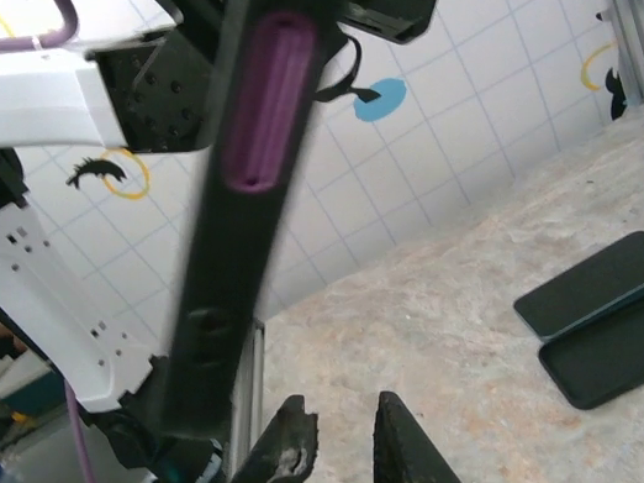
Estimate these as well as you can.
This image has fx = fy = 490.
Input: To lose sight of the loose phone as quickly as possible by panning, which way should the camera go, left or right?
Output: left
Input: Holding the loose phone still, which way must the gripper be shifted, right or left as the camera sees it, to end up at the loose phone?
Output: right
